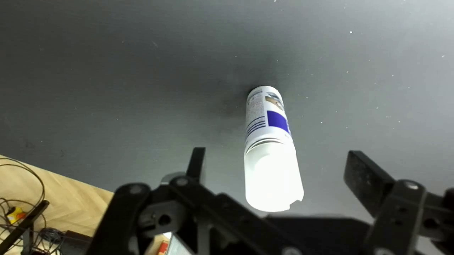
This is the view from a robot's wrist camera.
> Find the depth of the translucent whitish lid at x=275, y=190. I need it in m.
I'd estimate 0.278 meters.
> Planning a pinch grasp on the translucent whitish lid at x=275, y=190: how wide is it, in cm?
About 6.1 centimeters, judging by the image.
